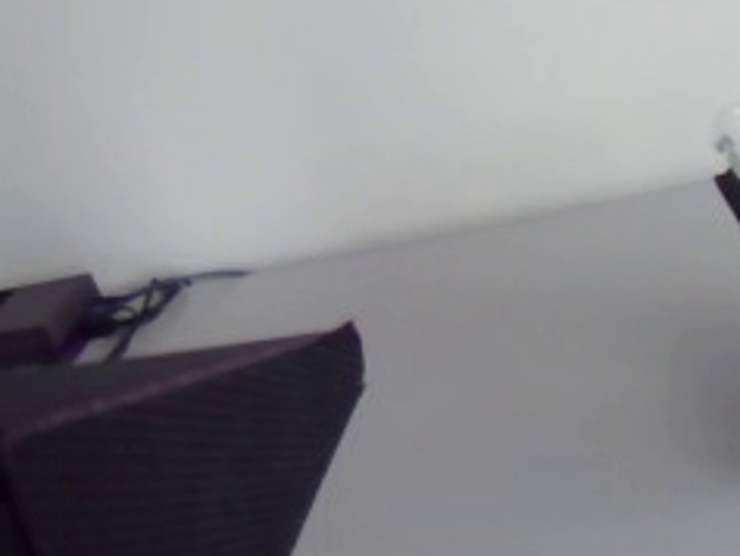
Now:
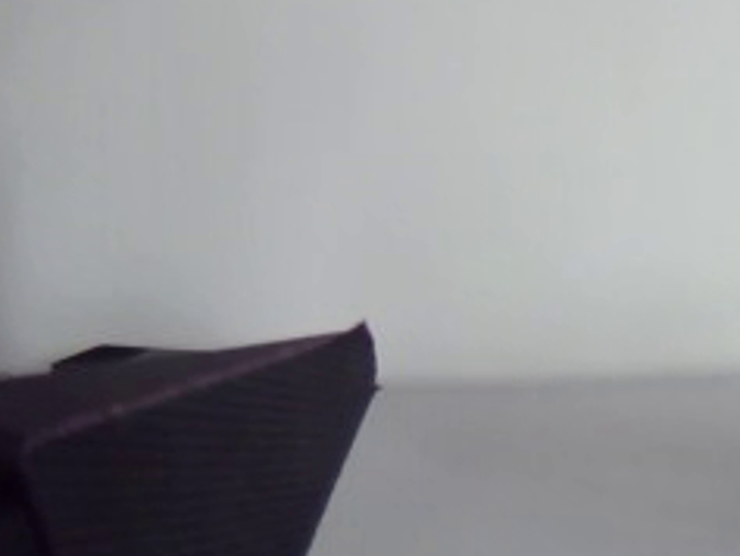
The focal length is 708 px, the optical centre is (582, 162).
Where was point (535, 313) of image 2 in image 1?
[391, 164]
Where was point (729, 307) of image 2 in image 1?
[605, 128]
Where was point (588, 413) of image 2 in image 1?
[465, 278]
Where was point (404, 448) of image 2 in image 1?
hidden
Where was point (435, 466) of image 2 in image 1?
hidden
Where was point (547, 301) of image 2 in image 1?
[402, 149]
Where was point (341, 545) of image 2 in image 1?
hidden
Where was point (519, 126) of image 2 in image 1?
out of view
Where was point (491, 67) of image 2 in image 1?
out of view
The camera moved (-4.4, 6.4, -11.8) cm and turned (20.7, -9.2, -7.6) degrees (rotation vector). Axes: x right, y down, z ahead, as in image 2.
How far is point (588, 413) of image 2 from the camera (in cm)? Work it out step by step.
Same point in image 1: (465, 278)
Lens distortion: too large to triangulate
Estimated depth ≈ 69.6 cm
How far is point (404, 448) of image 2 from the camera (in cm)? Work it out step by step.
Same point in image 1: hidden, so can't triangulate
Estimated depth ≈ 63.3 cm
